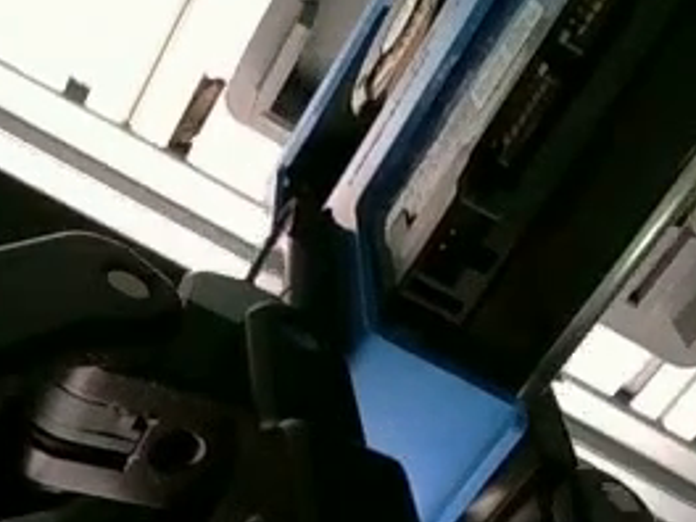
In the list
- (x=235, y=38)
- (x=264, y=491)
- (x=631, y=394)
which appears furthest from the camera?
(x=631, y=394)

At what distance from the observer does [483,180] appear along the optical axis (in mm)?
128

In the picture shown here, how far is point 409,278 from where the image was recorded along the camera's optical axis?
5.12 inches

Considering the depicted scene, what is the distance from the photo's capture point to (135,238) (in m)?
0.391

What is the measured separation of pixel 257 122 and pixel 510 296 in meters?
0.249

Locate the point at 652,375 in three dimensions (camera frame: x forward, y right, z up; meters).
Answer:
(0.414, 0.120, -0.046)

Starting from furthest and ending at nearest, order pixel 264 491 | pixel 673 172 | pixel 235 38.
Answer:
pixel 235 38, pixel 673 172, pixel 264 491

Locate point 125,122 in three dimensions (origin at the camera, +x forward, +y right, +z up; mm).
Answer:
(378, -80, 49)

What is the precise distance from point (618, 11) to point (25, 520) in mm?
84

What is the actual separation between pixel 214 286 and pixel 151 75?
0.258 m

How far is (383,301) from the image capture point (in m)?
0.132

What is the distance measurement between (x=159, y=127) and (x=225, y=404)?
0.281 m

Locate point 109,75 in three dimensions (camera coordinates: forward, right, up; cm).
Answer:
(37.1, -8.3, 6.4)

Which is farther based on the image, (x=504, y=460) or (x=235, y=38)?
(x=235, y=38)

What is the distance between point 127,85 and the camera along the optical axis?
372 mm

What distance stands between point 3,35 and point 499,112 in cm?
28.1

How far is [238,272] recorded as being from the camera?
1.302ft

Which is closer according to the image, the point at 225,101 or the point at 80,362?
the point at 80,362

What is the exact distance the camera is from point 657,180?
0.124 meters

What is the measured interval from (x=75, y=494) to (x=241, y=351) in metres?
0.024

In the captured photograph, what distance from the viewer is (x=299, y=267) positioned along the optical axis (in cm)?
14.3

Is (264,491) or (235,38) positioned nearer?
(264,491)

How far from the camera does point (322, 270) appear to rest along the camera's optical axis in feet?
0.465
